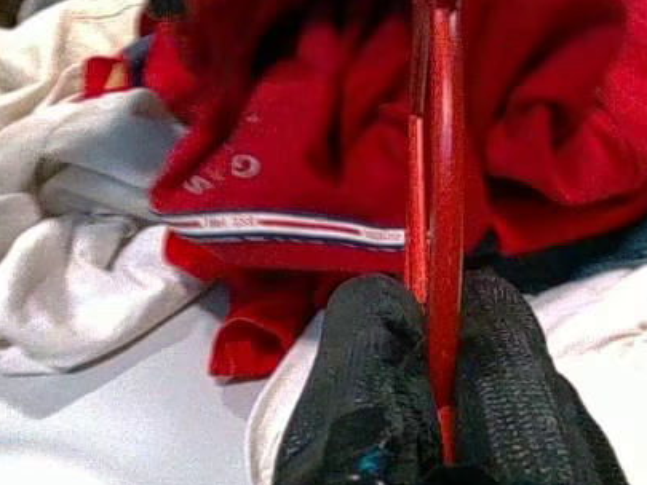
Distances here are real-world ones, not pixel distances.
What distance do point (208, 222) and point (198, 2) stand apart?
3.06 inches

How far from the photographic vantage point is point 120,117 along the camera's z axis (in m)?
0.332

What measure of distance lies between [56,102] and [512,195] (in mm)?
316

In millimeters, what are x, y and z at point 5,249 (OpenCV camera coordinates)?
(-155, 4, 331)

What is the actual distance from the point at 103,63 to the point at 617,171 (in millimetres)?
327

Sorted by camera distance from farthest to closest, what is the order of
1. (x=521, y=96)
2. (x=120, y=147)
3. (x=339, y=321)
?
1. (x=120, y=147)
2. (x=521, y=96)
3. (x=339, y=321)

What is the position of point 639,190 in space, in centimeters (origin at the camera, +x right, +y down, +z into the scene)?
(12.7, -2.1, 24.9)

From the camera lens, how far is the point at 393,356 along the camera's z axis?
0.226 ft

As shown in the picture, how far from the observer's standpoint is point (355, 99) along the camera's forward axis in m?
0.239

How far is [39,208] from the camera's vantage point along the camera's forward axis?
0.344 metres

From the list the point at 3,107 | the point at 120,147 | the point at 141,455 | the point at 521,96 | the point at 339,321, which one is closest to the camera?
the point at 339,321

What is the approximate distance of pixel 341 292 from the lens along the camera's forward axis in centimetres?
8.5

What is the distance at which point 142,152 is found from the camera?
1.090ft

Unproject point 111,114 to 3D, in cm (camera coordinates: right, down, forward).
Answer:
(-10.5, -6.4, 33.4)

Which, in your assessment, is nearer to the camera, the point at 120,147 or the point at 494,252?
the point at 494,252

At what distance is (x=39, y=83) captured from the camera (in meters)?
0.446

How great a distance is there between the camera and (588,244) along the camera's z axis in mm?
262

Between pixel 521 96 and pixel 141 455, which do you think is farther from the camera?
pixel 141 455

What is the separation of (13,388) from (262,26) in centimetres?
19.0

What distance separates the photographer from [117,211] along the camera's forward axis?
35.3 cm

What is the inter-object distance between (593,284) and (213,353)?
6.44 inches

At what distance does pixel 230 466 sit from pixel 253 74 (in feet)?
0.490

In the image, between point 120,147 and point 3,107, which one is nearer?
point 120,147
